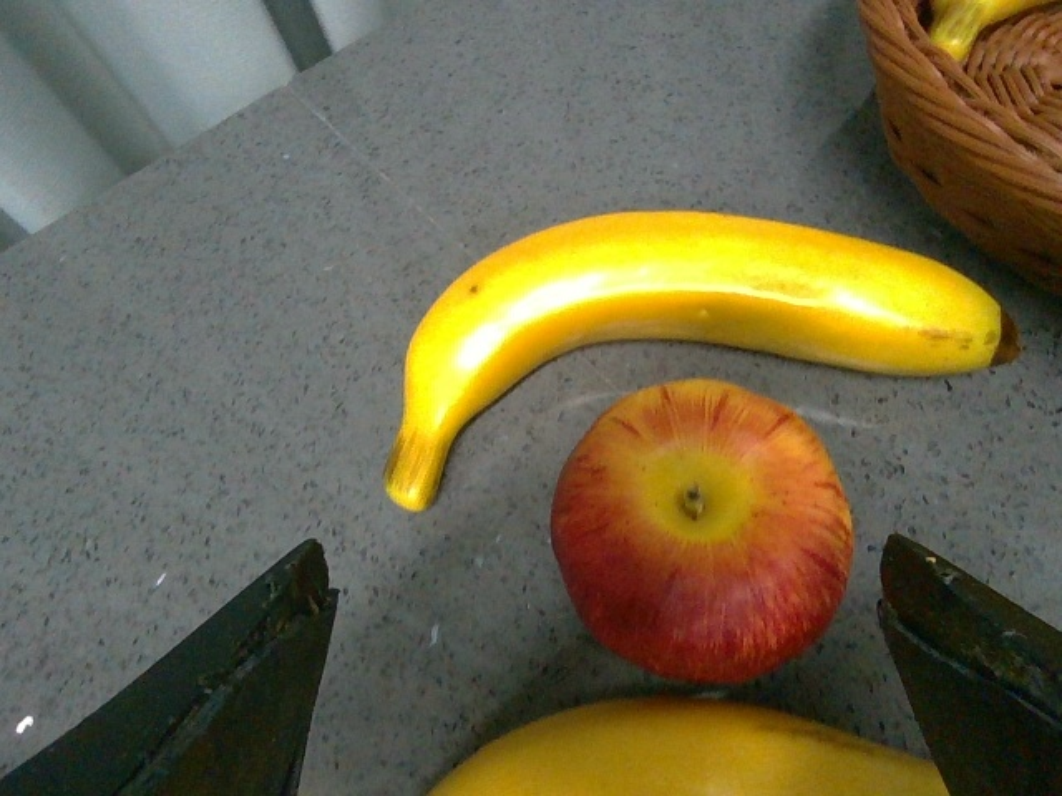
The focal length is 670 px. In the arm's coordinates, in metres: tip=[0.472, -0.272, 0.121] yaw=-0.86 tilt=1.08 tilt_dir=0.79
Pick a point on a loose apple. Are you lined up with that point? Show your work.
Loose apple: at (701, 531)
Where the gripper would land if lowered vertically: (600, 615)
Error right in the image ≈ 0.022 m
Error up in the image ≈ 0.015 m
Image right, in the arm's axes = (cos(yaw), sin(yaw)) = (cos(-0.86), sin(-0.86)) = (0.652, -0.758)
Image up, in the arm's axes = (-sin(yaw), cos(yaw)) = (0.758, 0.652)
Move = error right × image right + error up × image up = 0.022 × (0.652, -0.758) + 0.015 × (0.758, 0.652) = (0.026, -0.007) m
New position = tip + move = (0.472, -0.272) + (0.026, -0.007) = (0.498, -0.279) m
Distance to move = √(0.026² + (-0.007)²) = 0.027 m
Lined up (within 0.02 m)? 0.027 ≥ 0.02, so no
